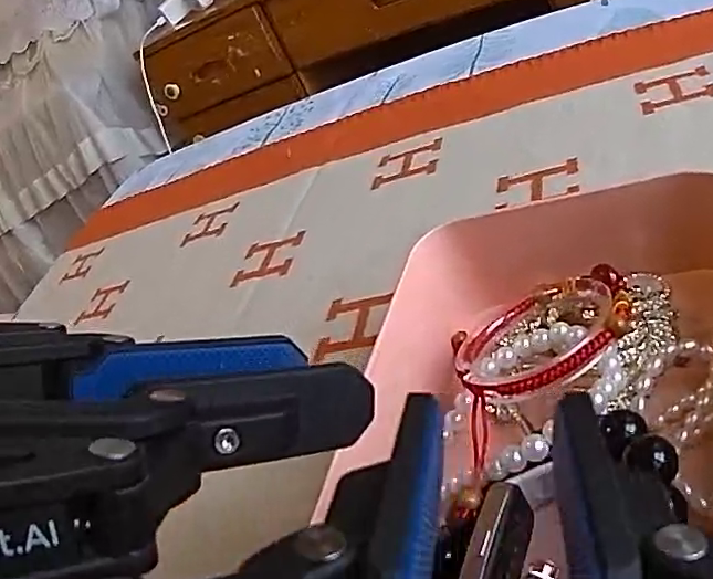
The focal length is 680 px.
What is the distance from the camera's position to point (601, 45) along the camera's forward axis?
43.6cm

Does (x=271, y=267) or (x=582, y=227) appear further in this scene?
(x=271, y=267)

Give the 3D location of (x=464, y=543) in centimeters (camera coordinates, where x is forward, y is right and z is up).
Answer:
(17.6, 2.7, -7.0)

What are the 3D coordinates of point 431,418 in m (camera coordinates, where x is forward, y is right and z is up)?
(0.118, 0.013, -0.023)

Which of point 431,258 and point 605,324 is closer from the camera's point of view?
point 605,324

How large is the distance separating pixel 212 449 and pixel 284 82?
1.23 m

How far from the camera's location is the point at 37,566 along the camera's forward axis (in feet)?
0.24

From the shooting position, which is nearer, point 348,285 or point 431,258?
point 431,258

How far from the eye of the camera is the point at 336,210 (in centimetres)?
42.9

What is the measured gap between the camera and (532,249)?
252mm

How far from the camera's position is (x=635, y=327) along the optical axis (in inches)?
7.90

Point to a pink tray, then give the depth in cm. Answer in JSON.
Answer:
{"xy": [583, 206], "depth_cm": 23.3}

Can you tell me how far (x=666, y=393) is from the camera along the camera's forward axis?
0.19 metres

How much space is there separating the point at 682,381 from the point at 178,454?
0.15 m

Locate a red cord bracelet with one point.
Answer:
(538, 349)

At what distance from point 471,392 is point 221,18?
1162mm

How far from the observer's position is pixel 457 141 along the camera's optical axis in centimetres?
42.3

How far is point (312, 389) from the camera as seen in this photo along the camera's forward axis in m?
0.14

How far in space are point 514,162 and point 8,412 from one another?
12.58 inches
